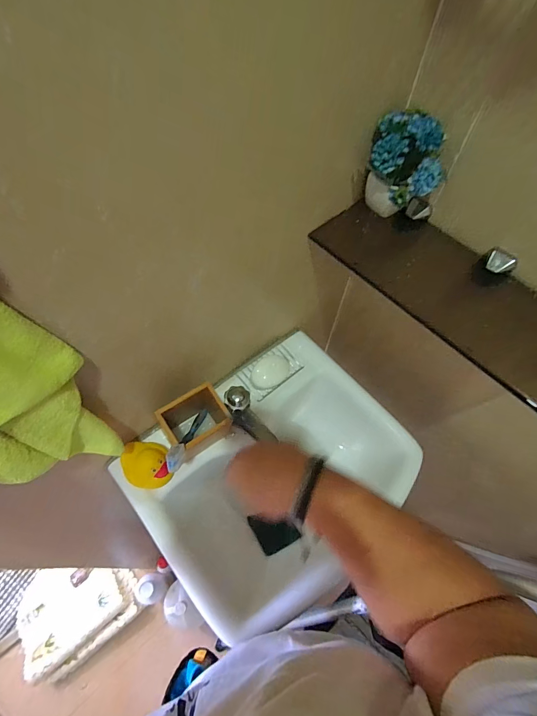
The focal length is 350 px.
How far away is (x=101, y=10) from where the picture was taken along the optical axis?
382mm

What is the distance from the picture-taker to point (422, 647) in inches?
9.30

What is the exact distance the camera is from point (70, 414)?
0.351 meters

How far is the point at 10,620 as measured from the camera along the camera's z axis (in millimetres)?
1053

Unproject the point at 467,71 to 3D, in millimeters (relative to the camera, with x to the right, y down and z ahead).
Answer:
(214, -302, 400)

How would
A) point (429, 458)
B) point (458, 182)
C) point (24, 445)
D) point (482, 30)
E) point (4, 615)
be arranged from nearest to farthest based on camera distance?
point (24, 445)
point (482, 30)
point (458, 182)
point (429, 458)
point (4, 615)

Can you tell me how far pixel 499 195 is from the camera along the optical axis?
44.7cm

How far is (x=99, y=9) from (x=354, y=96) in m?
0.285

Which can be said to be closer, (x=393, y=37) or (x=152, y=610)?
(x=393, y=37)

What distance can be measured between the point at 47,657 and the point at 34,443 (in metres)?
1.117

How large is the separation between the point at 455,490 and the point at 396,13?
0.878m

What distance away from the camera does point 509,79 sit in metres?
0.378

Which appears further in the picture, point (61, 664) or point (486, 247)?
point (61, 664)

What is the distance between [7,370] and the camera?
0.904 ft

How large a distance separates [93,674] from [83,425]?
3.808 feet

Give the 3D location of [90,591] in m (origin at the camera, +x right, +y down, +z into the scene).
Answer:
(-0.599, 0.797, 1.092)

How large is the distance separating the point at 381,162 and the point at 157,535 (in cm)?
59.6

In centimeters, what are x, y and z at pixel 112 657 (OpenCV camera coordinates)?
(-50.1, 97.2, 102.1)

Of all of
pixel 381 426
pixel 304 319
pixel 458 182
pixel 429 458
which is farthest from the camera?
pixel 429 458

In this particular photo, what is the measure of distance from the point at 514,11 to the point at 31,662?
1.667 meters

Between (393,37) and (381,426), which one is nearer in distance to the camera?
(393,37)

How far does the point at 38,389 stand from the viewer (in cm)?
30.4

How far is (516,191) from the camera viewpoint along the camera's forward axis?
17.11 inches
